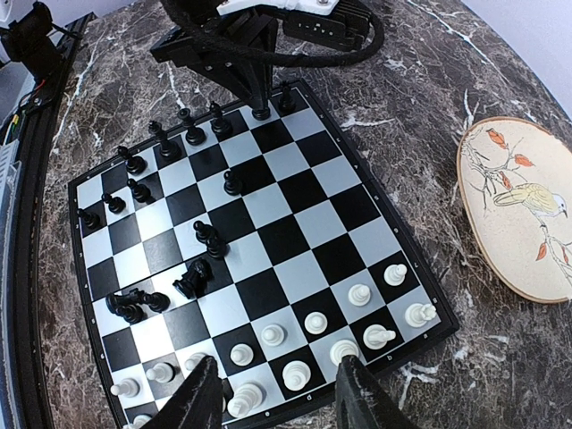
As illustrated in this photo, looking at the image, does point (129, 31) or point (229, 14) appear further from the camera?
point (129, 31)

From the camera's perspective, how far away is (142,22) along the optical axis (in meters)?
0.429

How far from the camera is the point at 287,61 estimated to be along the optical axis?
0.468ft

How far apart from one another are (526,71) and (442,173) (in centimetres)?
28.0

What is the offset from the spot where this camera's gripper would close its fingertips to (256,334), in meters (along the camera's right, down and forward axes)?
(-0.015, 0.033, 0.114)

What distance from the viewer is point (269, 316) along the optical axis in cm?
21.2

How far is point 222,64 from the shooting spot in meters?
0.225

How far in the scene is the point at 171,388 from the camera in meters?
0.195

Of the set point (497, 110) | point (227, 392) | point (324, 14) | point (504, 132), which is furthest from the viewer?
point (497, 110)

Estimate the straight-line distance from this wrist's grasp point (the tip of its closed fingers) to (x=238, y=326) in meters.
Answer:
0.124

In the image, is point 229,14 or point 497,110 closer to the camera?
point 229,14

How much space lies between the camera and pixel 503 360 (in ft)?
0.625

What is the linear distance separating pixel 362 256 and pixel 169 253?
15.3cm

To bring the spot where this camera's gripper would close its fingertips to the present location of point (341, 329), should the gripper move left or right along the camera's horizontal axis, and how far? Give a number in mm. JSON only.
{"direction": "right", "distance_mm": 45}

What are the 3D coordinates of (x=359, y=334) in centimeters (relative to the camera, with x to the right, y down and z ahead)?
(5.8, 8.5, 20.1)

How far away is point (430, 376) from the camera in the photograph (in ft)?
0.644

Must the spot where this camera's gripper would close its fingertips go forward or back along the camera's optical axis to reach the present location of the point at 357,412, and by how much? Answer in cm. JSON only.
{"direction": "back", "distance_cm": 2.5}

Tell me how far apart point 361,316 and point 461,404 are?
12.0 cm

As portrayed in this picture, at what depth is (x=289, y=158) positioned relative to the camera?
0.263m

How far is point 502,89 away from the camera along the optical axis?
0.994 feet

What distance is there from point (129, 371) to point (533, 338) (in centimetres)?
34.6

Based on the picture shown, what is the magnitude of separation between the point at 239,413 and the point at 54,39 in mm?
741

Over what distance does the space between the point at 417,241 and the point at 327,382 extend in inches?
5.34

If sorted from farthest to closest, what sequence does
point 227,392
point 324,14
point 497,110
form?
point 497,110 → point 227,392 → point 324,14

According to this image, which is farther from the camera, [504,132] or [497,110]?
[497,110]

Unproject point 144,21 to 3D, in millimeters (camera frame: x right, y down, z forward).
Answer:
(-235, -342, 431)

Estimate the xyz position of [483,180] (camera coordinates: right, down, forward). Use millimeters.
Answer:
(196, -33, 245)
